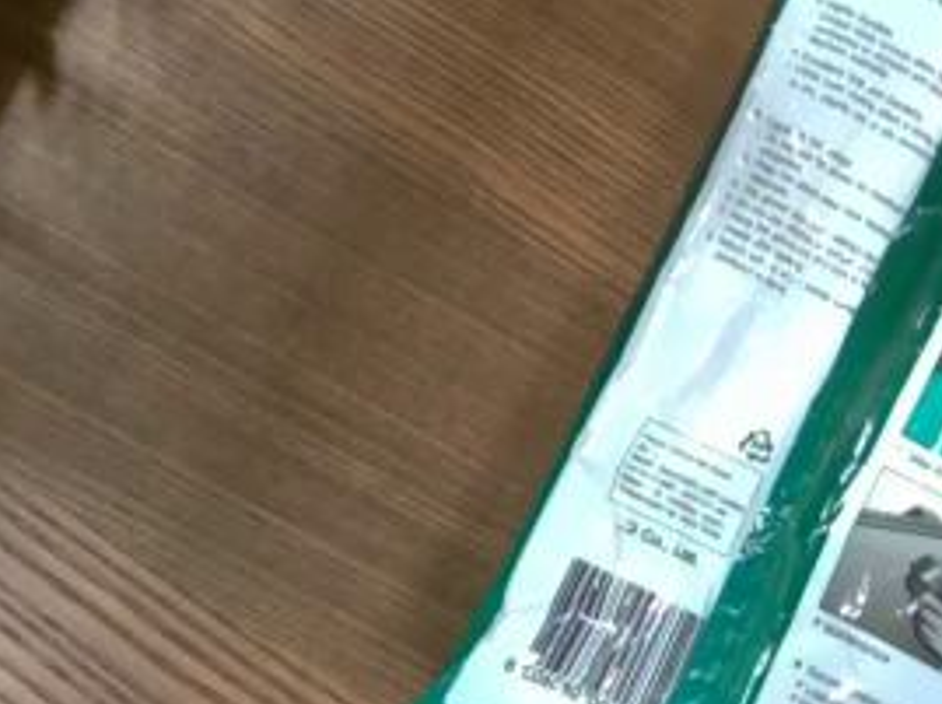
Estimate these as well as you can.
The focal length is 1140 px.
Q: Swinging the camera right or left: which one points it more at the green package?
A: right
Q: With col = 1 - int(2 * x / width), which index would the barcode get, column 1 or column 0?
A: column 0
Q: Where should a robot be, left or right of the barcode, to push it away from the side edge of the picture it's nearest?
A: right
